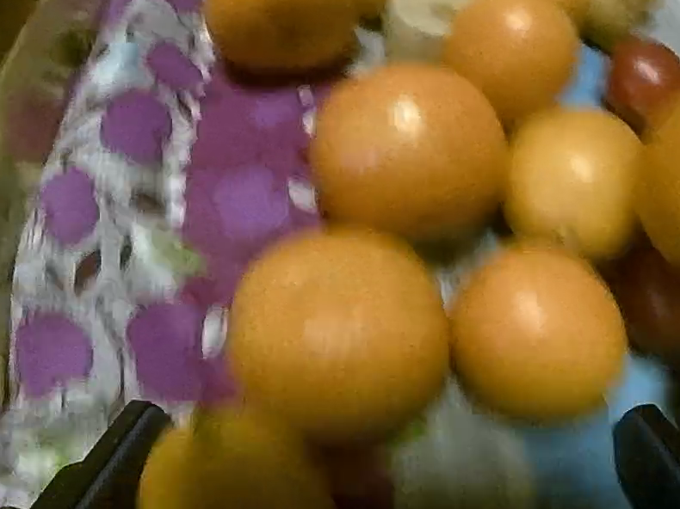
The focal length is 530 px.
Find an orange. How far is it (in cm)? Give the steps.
Pixel: (406, 152)
Opposite edges: (315, 131), (505, 168)
Size in pixels = sqrt((505 - 315)**2 + (168 - 131)**2) = 194 px
Actual size ~ 3.8 cm
Distance from the camera = focal length * actual size / size in pixels = 530 * 3.8 / 194 = 10.4 cm
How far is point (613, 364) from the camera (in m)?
0.094
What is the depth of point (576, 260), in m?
0.101
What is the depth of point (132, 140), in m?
0.117
